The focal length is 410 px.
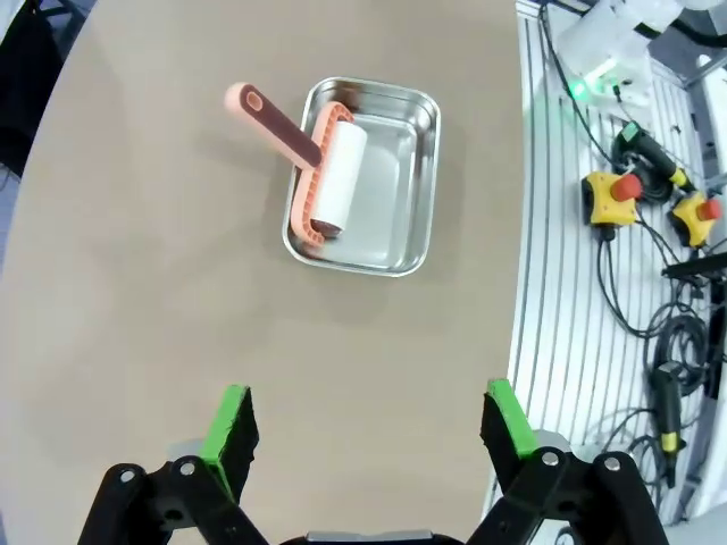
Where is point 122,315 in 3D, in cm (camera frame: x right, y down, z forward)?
(-24.5, 3.7, 37.1)

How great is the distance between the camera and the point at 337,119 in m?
0.374

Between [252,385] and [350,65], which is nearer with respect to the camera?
[252,385]

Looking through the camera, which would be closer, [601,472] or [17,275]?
[601,472]

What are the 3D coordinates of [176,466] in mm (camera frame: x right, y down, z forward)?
(-49, 49, 94)

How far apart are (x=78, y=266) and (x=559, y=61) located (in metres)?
0.814

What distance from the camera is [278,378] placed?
1.259ft

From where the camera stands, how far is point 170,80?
40.2 centimetres

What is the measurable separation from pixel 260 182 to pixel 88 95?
0.262 m

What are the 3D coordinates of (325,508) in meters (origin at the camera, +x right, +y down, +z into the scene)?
(-0.038, 0.232, 0.373)

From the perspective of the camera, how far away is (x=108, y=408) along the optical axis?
0.359 m

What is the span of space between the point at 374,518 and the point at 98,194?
1.484 ft

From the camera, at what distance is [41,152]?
1.229ft

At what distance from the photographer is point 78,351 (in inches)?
14.20

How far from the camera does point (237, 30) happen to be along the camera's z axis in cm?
41.7

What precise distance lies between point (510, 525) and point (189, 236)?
38.8 cm

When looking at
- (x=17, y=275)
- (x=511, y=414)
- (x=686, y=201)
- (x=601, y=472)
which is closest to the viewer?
(x=601, y=472)

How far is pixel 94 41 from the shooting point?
395 millimetres

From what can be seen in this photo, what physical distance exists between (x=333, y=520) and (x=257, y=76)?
483 millimetres

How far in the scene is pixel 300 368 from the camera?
38.7cm

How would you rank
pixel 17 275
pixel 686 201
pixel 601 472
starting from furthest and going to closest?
1. pixel 686 201
2. pixel 17 275
3. pixel 601 472

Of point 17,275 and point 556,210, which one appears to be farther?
point 556,210

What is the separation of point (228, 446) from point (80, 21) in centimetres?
192.5
